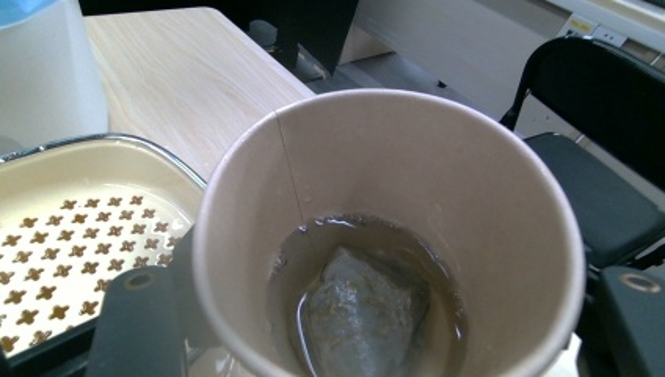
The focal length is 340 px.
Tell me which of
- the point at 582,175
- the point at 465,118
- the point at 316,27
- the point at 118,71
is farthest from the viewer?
the point at 316,27

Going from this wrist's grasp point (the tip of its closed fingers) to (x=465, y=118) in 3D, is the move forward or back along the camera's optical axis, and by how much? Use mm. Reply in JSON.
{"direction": "back", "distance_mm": 20}

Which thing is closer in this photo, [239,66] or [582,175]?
[239,66]

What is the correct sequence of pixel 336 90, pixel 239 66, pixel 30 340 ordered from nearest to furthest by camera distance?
pixel 30 340 → pixel 239 66 → pixel 336 90

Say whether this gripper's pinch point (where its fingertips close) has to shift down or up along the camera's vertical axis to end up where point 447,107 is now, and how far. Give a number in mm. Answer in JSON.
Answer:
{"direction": "up", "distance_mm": 31}

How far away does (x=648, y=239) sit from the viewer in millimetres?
794

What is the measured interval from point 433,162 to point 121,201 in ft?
0.575

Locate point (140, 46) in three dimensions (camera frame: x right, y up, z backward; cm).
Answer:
(-27.9, 20.8, -49.4)

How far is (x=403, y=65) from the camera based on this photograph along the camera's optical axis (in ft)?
6.752

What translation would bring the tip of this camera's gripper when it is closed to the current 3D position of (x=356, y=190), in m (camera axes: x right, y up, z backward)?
(0.001, 0.007, -0.026)

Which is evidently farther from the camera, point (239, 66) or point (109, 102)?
point (239, 66)

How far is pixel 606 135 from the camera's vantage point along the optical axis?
676 millimetres

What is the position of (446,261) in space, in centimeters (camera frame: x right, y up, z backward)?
(4.6, -2.9, -13.4)

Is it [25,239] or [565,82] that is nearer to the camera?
[25,239]

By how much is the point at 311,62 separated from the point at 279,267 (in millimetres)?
1808

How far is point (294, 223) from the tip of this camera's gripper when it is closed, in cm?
3.2

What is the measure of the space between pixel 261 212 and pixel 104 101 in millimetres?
348

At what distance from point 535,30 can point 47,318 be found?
4.792 feet

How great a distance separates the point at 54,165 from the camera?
181mm

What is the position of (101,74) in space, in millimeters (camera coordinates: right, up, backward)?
(-295, 146, -432)

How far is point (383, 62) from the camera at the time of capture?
6.677 ft

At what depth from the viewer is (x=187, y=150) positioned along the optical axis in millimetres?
374

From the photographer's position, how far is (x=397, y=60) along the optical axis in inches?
82.02

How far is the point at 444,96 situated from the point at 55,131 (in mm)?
1919

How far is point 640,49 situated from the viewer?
1006mm

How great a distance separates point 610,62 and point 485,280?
0.719 m

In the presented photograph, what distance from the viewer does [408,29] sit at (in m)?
1.538
